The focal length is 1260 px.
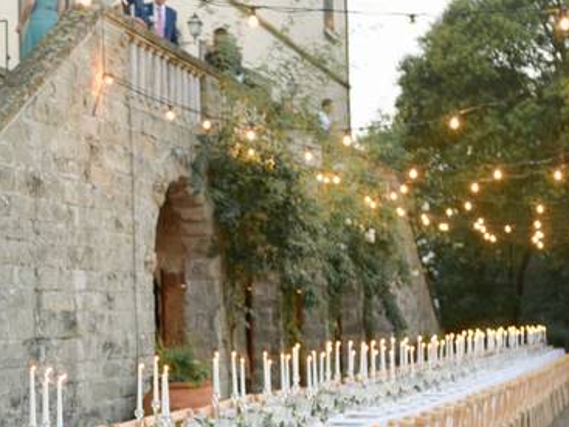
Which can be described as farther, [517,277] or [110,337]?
[517,277]

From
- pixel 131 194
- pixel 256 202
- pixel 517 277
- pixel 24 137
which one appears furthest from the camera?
pixel 517 277

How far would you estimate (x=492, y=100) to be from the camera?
27.1m

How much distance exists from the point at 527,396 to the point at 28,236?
7.06 meters

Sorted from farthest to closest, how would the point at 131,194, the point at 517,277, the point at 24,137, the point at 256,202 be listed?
1. the point at 517,277
2. the point at 256,202
3. the point at 131,194
4. the point at 24,137

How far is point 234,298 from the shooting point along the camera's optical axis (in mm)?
15145

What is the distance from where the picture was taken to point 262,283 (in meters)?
17.5

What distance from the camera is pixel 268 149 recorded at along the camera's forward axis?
15.1 meters

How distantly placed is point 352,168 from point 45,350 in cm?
730

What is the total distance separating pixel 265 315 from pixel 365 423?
839 centimetres

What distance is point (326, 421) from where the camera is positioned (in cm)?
938

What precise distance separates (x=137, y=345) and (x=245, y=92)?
400cm

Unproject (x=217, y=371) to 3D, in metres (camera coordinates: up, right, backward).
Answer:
(-1.01, -0.42, -8.02)

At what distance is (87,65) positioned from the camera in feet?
38.1

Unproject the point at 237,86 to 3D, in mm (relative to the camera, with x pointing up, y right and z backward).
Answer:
(1518, -566, -15239)

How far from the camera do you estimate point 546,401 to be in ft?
58.9

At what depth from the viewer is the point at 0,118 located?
9.87 metres

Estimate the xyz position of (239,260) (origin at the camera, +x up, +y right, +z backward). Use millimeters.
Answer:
(-554, -539, -15047)

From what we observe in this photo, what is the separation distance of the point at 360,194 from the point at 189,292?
3.89 meters

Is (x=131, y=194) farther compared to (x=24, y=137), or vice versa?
(x=131, y=194)

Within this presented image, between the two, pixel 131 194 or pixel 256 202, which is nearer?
pixel 131 194

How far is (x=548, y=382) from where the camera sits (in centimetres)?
1802

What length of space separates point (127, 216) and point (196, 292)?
2.33 meters
